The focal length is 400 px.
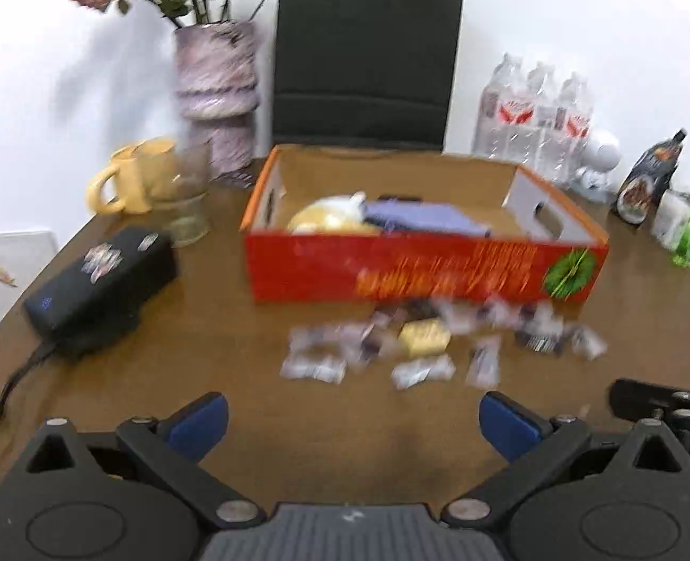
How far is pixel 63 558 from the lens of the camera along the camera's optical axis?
0.04m

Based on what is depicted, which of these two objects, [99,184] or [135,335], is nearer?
[135,335]

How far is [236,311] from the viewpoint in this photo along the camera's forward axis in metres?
0.32

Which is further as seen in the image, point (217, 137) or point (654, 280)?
point (217, 137)

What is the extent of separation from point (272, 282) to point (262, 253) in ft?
0.10

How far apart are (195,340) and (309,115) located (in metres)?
0.38

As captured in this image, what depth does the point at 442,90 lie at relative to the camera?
0.51 metres

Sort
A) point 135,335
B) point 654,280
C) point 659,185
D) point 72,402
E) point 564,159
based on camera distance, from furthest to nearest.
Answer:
point 564,159 → point 659,185 → point 654,280 → point 135,335 → point 72,402

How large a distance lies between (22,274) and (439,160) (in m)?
1.03

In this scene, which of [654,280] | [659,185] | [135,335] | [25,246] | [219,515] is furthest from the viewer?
[25,246]

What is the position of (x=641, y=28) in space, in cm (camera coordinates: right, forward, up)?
(55.4, 47.5, 48.9)

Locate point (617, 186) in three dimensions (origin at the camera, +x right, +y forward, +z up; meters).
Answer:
(0.550, 0.651, 0.197)

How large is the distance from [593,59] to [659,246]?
356 mm

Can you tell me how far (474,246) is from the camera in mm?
302

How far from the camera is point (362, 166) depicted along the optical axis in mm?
490

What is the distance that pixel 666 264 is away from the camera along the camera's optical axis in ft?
1.47

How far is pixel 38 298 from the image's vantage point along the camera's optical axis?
0.25 meters

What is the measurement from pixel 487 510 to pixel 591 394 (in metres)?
0.26

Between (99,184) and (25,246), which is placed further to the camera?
(25,246)

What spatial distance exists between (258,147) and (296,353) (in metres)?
0.48

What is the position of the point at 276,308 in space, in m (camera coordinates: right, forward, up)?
(-0.057, 0.326, -0.023)

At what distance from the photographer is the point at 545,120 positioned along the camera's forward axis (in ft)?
1.90

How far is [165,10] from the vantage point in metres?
0.42
